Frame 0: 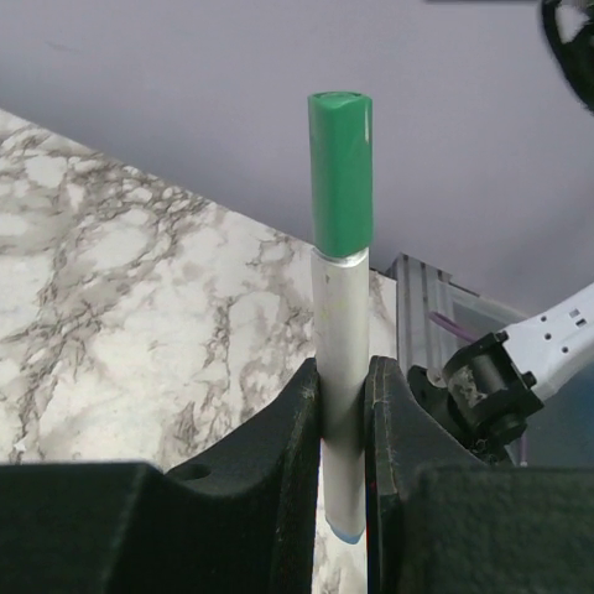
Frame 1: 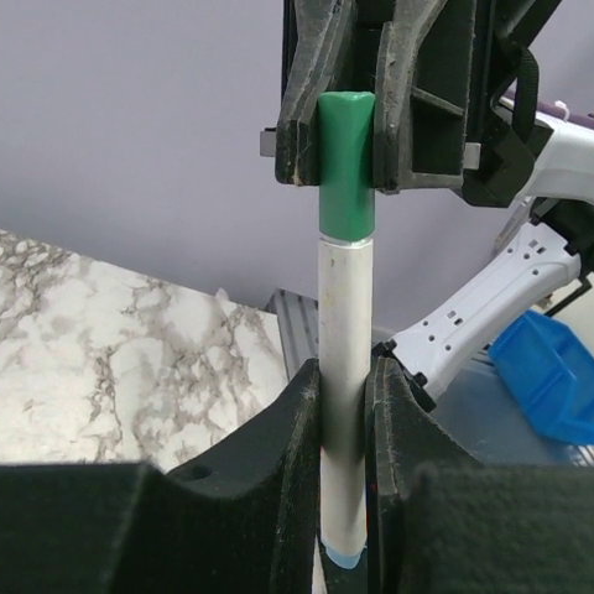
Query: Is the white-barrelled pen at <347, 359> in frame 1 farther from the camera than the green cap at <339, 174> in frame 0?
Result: yes
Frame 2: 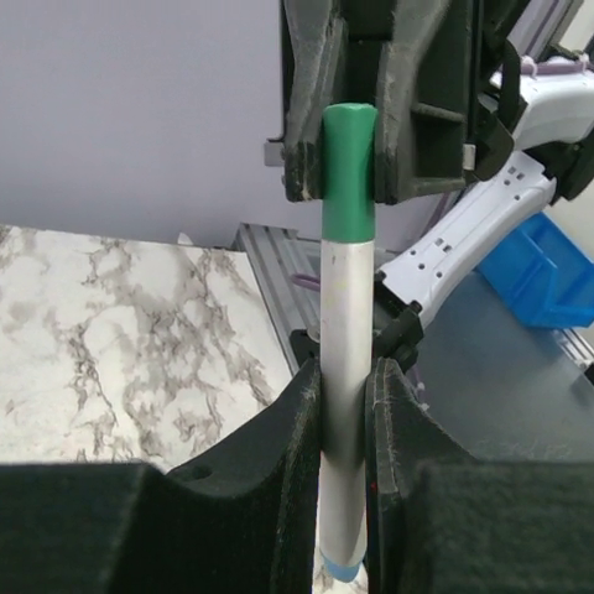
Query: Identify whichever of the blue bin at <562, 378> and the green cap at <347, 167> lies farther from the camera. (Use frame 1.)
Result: the blue bin
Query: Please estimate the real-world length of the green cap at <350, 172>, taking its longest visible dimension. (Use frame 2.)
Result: 31 millimeters
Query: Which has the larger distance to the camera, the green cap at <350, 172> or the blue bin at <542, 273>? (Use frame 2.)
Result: the blue bin
